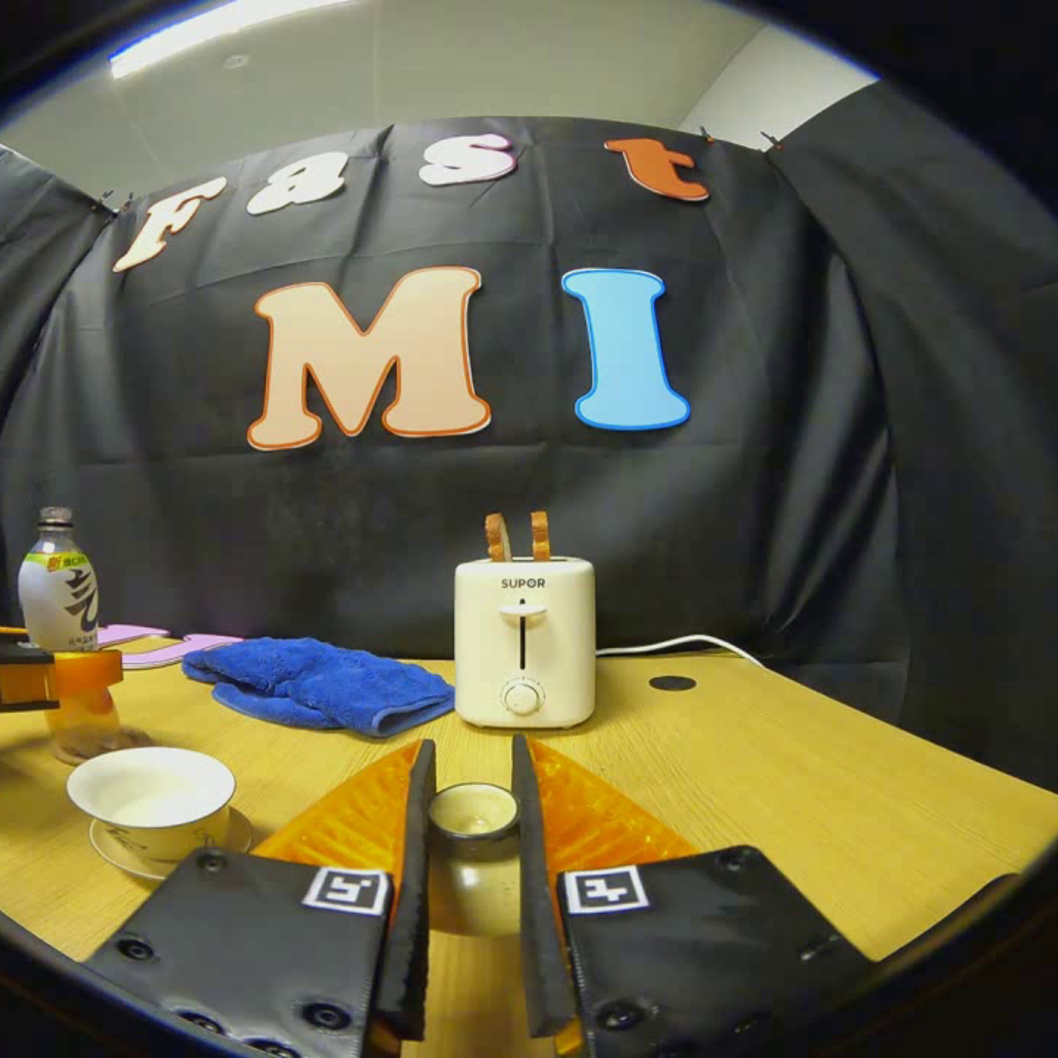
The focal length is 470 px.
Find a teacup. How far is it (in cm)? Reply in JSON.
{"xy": [156, 791], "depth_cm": 15.1}
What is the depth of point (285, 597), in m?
0.693
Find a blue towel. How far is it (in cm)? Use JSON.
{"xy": [293, 681], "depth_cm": 45.3}
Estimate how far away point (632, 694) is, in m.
0.474
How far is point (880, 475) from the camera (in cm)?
48.1
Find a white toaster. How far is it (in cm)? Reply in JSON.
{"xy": [520, 597], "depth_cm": 38.3}
